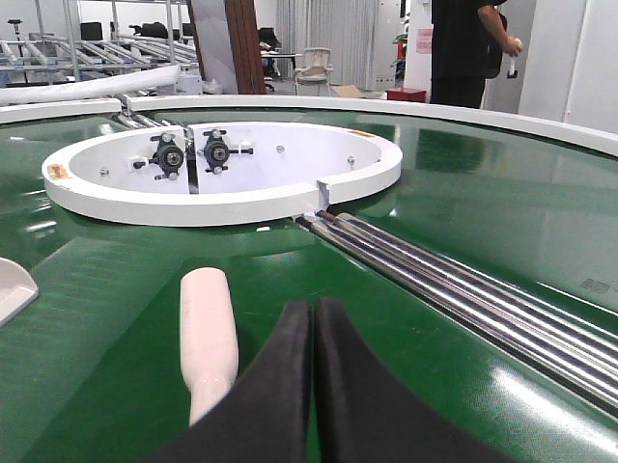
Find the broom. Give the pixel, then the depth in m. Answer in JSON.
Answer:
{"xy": [210, 334], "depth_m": 0.322}

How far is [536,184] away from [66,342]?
0.78 metres

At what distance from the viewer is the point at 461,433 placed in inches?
2.52

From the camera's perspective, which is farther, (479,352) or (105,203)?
(105,203)

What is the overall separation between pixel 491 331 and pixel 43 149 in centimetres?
100.9

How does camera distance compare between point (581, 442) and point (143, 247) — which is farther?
point (143, 247)

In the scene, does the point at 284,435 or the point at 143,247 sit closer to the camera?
the point at 284,435

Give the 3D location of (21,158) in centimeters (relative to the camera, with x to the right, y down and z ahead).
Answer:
(-59.0, -11.7, 98.1)

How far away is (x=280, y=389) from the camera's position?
7.7 centimetres

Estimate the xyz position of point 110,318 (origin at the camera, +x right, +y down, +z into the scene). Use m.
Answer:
(-0.184, 0.095, 0.443)

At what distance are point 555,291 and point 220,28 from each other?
1991 millimetres

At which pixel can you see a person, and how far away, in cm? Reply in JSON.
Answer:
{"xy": [469, 48], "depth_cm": 287.9}

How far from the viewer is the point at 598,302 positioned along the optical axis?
47.9 centimetres

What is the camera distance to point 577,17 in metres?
3.29

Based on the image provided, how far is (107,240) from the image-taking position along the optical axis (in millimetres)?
602

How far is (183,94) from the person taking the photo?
209.2cm

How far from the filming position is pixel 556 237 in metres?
0.63

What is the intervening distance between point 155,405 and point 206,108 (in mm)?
1500

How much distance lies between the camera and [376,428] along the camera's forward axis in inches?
2.58
